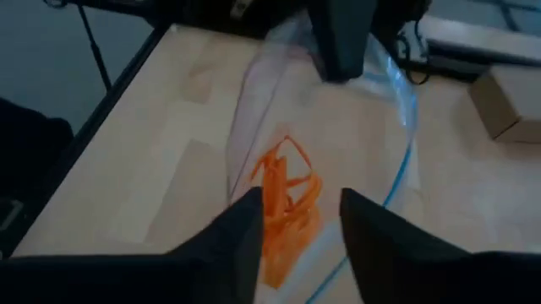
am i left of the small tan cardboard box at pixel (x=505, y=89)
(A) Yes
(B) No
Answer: (A)
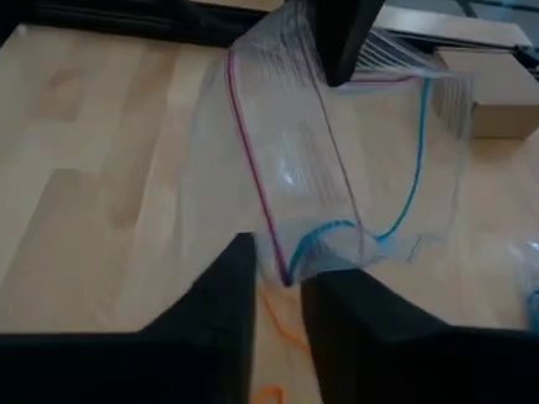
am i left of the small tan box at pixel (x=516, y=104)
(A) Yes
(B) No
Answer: (A)
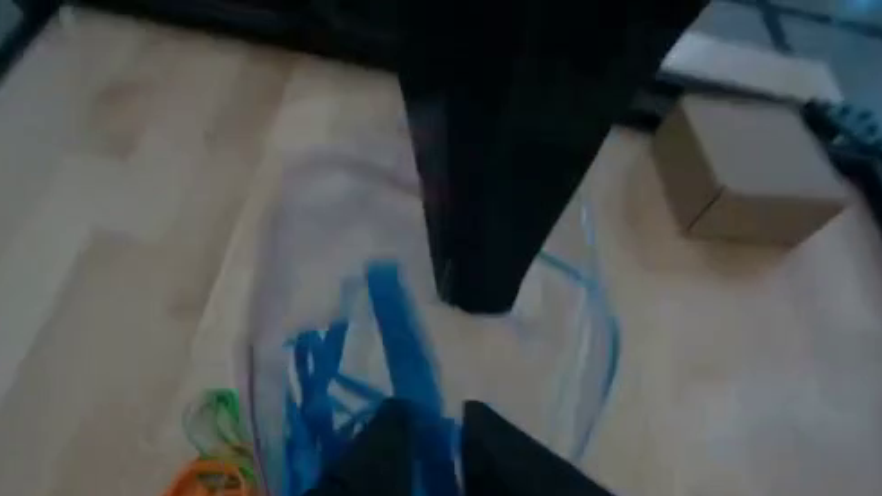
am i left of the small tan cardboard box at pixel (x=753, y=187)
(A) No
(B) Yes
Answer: (B)
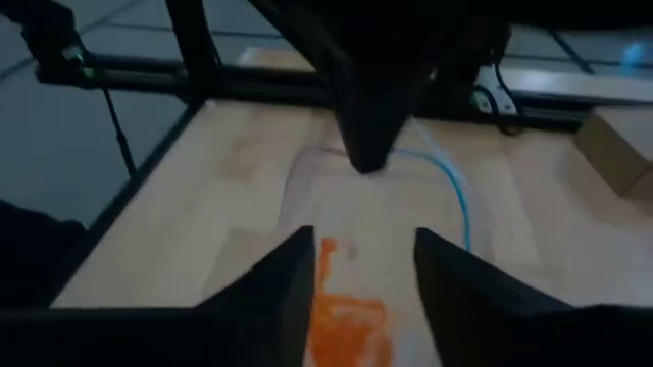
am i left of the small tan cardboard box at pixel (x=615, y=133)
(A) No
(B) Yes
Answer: (B)
